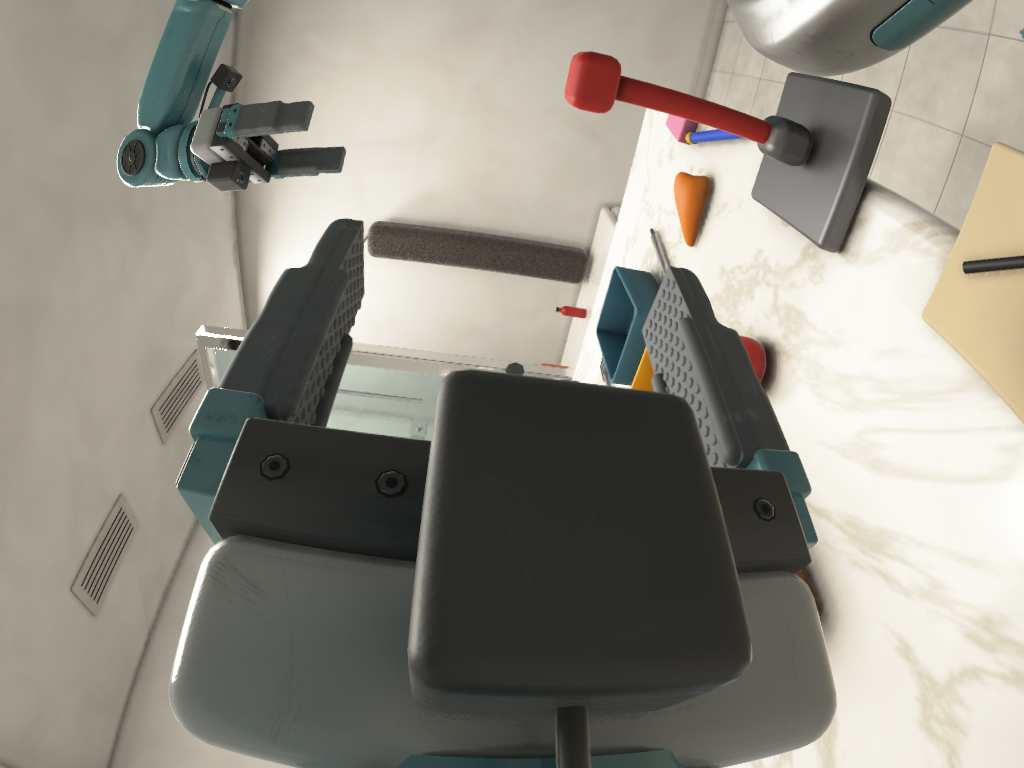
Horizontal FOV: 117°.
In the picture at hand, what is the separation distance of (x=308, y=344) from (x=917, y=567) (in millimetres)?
270

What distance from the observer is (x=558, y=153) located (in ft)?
8.196

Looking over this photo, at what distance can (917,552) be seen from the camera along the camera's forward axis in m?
0.177

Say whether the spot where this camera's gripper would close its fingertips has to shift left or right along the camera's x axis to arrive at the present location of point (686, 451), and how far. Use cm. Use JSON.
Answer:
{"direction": "right", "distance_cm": 1.9}

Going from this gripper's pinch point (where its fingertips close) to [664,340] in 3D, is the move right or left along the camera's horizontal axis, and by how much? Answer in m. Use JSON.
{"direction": "right", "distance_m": 0.046}

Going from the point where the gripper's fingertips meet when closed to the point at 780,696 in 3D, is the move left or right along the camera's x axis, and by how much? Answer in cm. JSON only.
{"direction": "right", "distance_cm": 3.6}

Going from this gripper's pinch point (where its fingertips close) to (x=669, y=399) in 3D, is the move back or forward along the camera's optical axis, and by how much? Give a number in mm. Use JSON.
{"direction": "back", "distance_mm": 96}

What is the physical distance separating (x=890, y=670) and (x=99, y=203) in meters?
2.299

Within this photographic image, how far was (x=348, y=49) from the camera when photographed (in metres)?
2.096

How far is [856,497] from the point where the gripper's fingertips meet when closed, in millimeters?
229

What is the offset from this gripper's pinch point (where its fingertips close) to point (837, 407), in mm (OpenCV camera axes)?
(196, 48, 102)

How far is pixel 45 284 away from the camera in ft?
3.803

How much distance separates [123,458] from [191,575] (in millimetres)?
870

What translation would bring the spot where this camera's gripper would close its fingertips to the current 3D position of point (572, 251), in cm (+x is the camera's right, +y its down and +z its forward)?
(33.7, -70.5, 255.2)

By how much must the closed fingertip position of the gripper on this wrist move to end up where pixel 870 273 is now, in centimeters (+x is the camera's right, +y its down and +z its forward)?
(20.8, -3.0, 7.9)

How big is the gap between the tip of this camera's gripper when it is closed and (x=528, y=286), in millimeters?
2892

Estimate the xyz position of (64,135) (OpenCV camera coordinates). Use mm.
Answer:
(-1529, -849, 1063)

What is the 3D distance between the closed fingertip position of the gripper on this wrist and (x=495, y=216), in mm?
2721

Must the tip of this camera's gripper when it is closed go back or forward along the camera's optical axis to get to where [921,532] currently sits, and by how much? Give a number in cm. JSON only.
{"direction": "forward", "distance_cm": 2.3}

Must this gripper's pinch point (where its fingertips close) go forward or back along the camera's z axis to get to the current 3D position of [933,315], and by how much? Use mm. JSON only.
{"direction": "forward", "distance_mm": 24}
